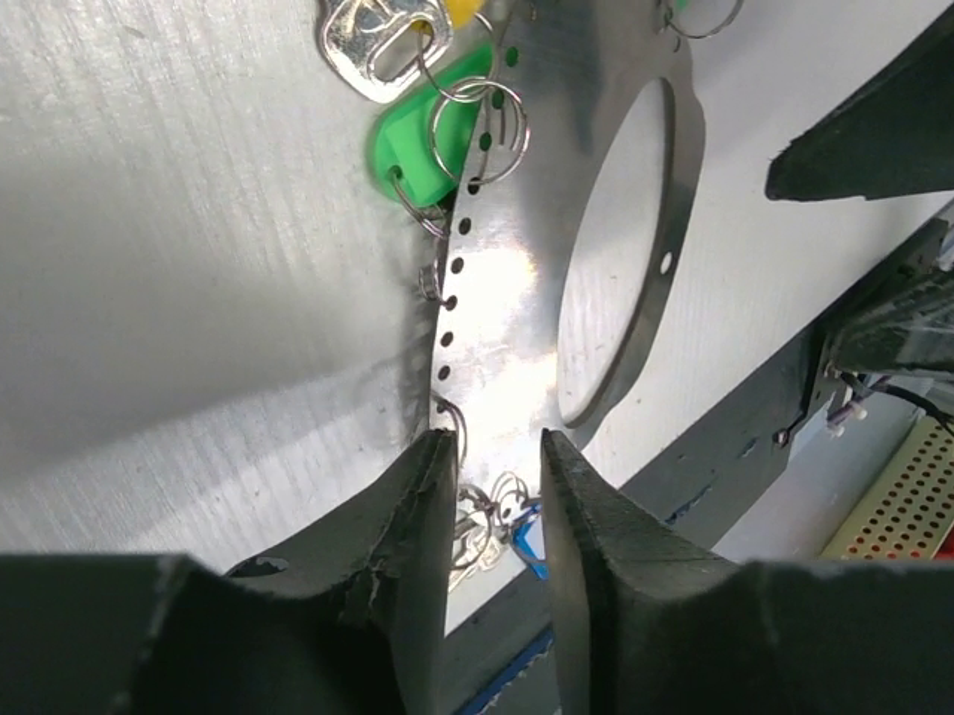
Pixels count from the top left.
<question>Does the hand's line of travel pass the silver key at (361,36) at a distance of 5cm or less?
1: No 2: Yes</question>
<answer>1: No</answer>
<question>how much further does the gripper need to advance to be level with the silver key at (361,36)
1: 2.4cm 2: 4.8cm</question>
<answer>2: 4.8cm</answer>
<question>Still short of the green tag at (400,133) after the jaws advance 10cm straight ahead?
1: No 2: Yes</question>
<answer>1: No</answer>
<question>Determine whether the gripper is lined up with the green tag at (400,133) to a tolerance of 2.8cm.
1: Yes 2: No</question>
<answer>2: No</answer>
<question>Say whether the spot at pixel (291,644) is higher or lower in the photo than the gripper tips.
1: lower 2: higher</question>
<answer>1: lower</answer>
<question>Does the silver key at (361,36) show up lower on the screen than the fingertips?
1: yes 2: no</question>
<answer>2: no</answer>
